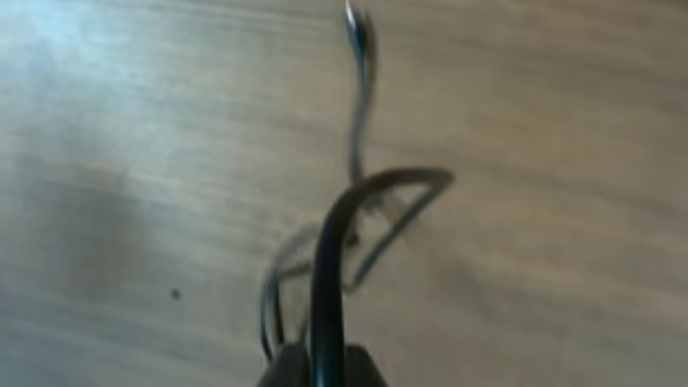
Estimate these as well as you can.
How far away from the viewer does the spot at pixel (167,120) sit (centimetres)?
39.5

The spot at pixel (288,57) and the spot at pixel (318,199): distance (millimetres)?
77

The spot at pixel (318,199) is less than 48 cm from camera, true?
yes

